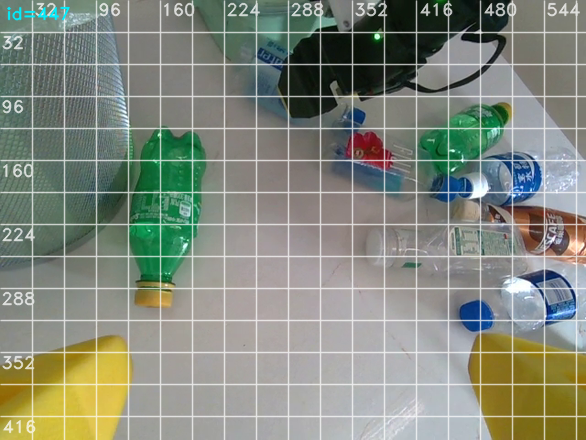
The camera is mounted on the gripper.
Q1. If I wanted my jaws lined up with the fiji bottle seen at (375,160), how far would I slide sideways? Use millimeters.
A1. 84 mm right.

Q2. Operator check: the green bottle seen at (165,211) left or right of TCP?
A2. Confirmed: left.

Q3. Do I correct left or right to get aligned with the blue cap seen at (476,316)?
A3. right

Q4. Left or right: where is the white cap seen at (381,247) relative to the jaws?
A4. I'd say right.

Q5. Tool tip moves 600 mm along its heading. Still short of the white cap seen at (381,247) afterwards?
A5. no

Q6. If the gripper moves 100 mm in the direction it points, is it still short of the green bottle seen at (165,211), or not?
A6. yes

